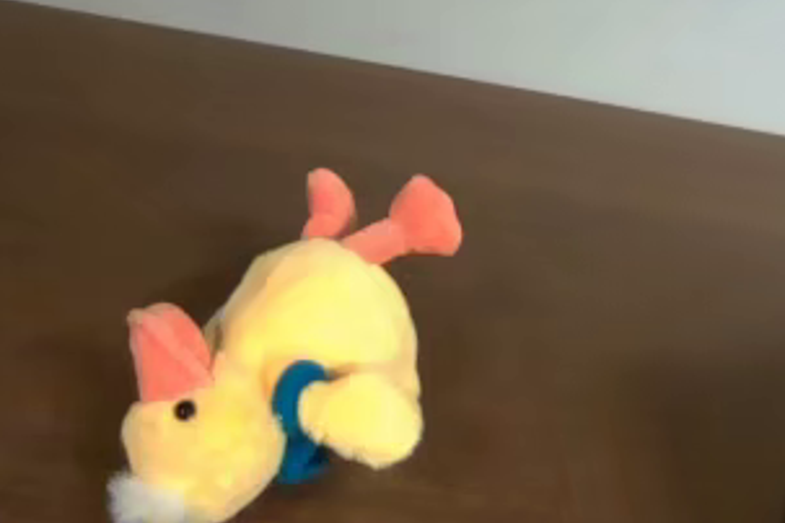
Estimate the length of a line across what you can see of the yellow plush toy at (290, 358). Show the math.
True size ≈ 9.5 cm
Edge pixels: (131, 341), (416, 373)
Apparent size = √((416 - 131)² + (373 - 341)²) = 287 px
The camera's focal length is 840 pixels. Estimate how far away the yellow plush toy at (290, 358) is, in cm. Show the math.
Depth = focal length × true size / apparent size = 840 × 9.5 / 287 = 27.8 cm
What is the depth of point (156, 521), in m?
0.25
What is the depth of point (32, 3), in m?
0.61
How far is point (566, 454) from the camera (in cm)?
32.0
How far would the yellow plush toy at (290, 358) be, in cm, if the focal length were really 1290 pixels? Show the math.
Depth = focal length × true size / apparent size = 1290 × 9.5 / 287 = 42.7 cm
